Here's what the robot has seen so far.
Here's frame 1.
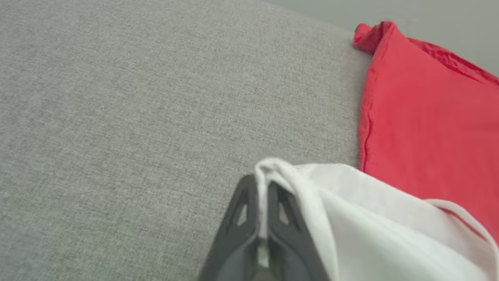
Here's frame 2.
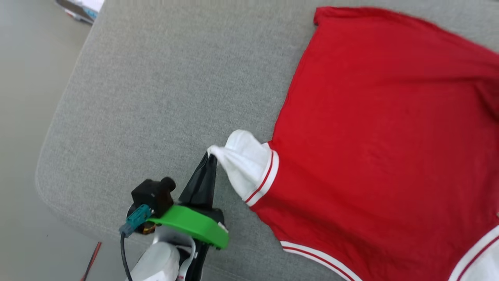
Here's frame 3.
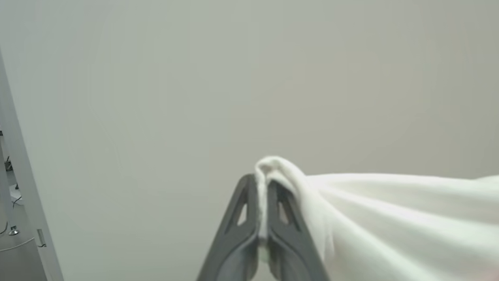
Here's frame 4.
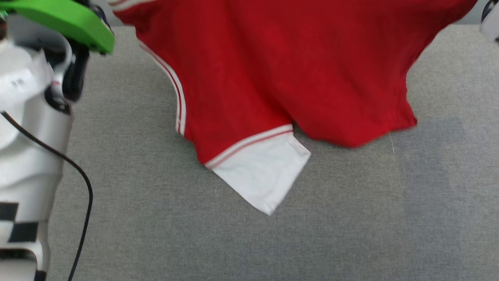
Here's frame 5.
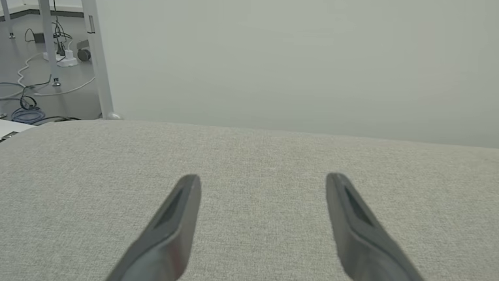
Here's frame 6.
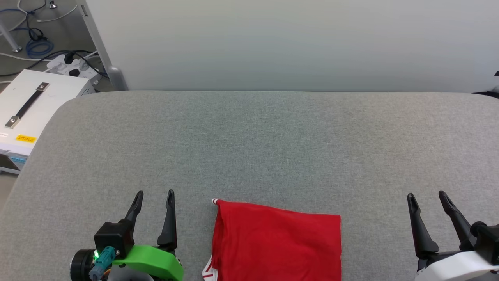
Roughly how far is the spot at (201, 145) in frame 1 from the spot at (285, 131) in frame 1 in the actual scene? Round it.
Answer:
approx 0.06 m
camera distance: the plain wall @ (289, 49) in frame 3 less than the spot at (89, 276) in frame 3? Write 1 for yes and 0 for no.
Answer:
1
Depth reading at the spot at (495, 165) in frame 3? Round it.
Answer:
I'd say 0.48 m.
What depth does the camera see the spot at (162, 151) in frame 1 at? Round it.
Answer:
0.17 m.
